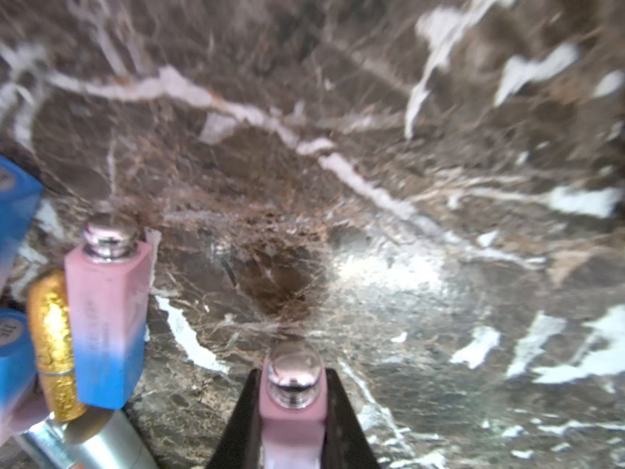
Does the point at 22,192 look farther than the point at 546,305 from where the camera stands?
No

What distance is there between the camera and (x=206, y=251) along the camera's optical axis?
10.0 centimetres

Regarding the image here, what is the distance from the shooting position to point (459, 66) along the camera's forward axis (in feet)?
0.261

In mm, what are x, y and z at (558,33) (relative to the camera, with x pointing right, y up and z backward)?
(67, 52, -78)

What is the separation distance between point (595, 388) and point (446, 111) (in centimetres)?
15.3

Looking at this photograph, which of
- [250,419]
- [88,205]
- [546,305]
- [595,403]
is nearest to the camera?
[250,419]

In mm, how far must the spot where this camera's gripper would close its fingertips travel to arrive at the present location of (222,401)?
66

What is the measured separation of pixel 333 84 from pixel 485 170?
0.058 meters

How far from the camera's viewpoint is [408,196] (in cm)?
9.5

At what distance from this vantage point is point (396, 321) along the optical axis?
11.8 centimetres

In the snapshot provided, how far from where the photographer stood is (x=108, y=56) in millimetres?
73

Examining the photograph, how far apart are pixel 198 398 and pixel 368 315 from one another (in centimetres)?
9.8

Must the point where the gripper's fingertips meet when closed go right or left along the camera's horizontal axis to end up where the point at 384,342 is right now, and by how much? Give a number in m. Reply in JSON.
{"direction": "right", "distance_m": 0.039}

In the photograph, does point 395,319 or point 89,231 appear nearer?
point 89,231

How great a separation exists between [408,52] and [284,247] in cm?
7.0

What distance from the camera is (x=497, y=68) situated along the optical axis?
0.080 metres

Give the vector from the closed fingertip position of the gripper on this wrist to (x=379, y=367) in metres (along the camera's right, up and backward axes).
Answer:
(0.039, -0.010, -0.034)

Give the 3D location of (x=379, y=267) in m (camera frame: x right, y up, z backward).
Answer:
(0.026, -0.012, -0.106)

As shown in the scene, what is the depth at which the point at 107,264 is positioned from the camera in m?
0.081

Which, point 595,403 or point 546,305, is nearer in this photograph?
point 546,305

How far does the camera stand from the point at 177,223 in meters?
0.095

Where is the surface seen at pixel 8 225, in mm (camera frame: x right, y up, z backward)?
(-102, 3, -80)

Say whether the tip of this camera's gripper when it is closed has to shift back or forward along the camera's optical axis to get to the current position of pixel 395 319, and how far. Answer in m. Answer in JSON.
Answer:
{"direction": "forward", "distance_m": 0.022}

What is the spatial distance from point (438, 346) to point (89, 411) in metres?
0.167

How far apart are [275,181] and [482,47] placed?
0.230 ft

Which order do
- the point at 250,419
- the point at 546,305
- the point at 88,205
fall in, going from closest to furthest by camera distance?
the point at 250,419 < the point at 88,205 < the point at 546,305

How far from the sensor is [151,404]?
0.444 ft
